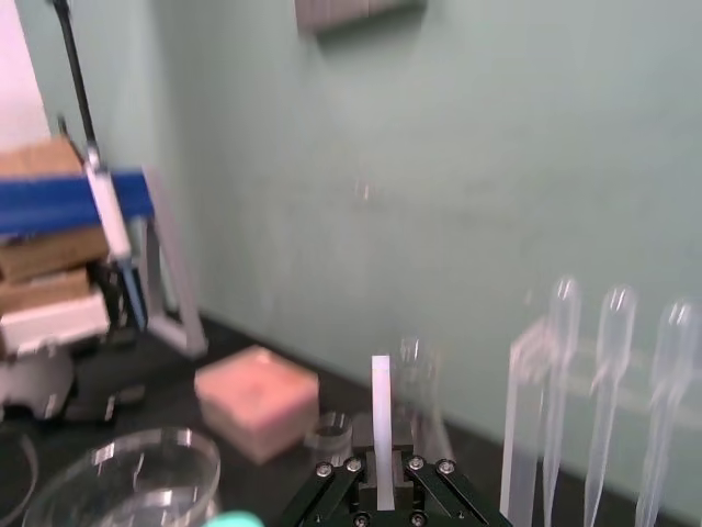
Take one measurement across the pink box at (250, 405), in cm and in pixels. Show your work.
True span ~ 10.2 cm
Edges: (225, 437), (286, 360)
Span in pixels = sqrt((286 - 225)**2 + (437 - 360)**2) = 98 px
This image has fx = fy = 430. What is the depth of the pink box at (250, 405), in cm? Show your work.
Depth = focal length * true span / span in pixels = 430 * 10.2 / 98 = 44.8 cm
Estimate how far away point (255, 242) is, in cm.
112.7
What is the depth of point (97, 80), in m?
1.60
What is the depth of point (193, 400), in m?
0.54
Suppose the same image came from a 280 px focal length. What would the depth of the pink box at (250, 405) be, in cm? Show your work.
Depth = focal length * true span / span in pixels = 280 * 10.2 / 98 = 29.1 cm
